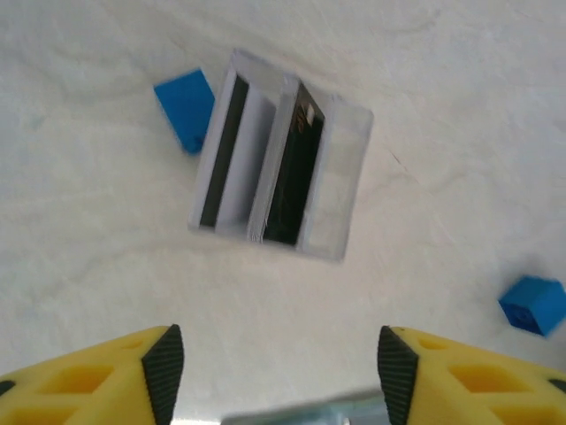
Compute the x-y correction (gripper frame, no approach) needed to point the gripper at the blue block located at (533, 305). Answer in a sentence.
The alignment correction needed for the blue block located at (533, 305) in the tool frame is 8.2 in to the right and 4.7 in down.
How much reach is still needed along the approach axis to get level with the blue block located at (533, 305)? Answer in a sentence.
Only counting the approach direction, the blue block located at (533, 305) is forward of the fingertip plane by 6.0 in.
